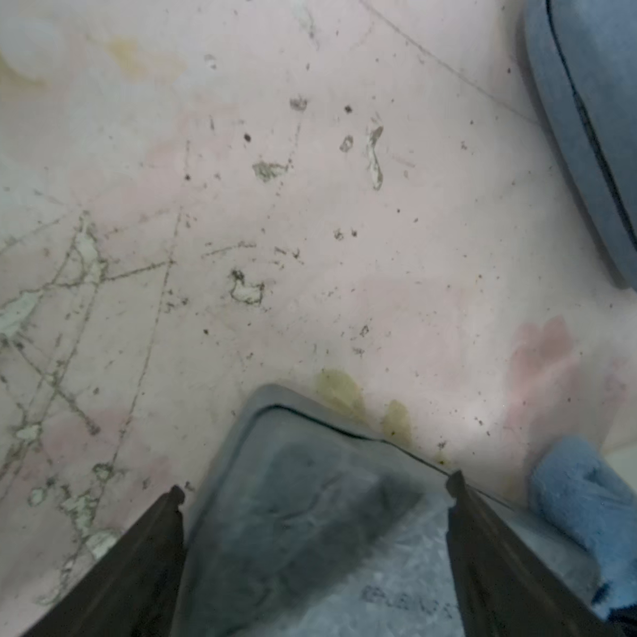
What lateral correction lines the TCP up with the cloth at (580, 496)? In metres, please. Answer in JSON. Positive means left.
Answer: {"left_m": -0.114}
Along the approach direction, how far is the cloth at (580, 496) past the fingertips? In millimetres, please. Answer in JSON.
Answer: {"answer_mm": 41}
